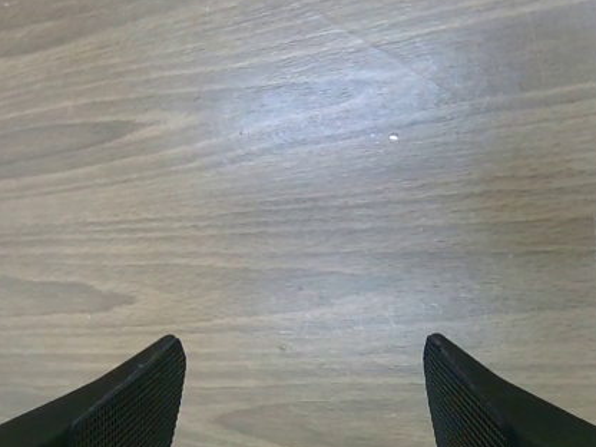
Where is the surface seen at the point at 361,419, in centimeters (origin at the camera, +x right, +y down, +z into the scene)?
(2.7, 8.4, 23.4)

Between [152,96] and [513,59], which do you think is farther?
[152,96]

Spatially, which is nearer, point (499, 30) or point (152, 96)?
point (499, 30)

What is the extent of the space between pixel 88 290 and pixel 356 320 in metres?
0.146

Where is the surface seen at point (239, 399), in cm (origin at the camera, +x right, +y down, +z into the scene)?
(-2.7, 8.3, 26.1)

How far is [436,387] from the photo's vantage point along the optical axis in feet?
0.426

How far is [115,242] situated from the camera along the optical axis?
0.274 meters

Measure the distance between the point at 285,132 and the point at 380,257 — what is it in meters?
0.060

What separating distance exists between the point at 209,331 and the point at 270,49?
12.7cm

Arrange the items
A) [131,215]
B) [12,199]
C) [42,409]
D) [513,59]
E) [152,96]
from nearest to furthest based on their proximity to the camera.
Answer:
1. [42,409]
2. [513,59]
3. [152,96]
4. [131,215]
5. [12,199]

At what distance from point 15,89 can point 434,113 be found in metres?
0.203

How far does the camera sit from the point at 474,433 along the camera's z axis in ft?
0.313

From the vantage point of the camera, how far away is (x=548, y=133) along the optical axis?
17.8 cm

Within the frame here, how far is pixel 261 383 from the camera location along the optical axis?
254 millimetres

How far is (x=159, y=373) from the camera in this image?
12.5 cm

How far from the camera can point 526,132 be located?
181mm

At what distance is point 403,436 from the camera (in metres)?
0.227

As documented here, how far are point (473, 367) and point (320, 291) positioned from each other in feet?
0.387

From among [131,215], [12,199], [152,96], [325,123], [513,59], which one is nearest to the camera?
[513,59]

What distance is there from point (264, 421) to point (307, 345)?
0.050 m

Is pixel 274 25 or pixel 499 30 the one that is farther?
pixel 274 25

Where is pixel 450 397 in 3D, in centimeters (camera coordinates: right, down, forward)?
(3.2, 3.6, 11.4)

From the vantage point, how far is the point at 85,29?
25.2cm
